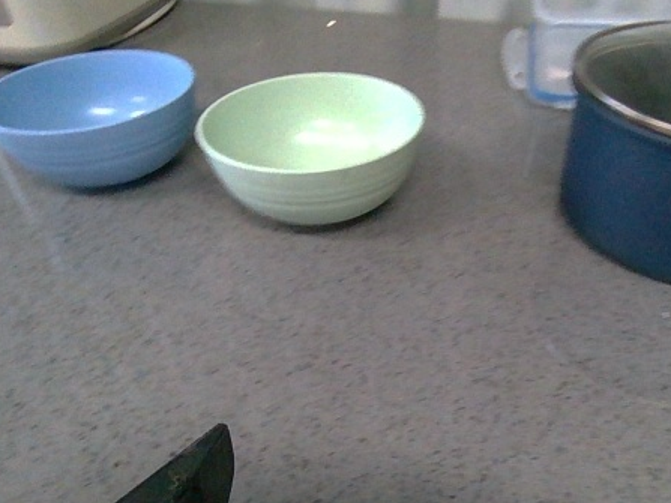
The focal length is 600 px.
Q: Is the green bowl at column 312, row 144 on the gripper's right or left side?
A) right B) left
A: B
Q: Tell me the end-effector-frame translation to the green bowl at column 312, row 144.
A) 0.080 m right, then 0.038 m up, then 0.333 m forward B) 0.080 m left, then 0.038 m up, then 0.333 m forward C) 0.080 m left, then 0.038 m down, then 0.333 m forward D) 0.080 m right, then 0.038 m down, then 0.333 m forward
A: C
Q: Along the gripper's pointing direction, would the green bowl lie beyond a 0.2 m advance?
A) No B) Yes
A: B
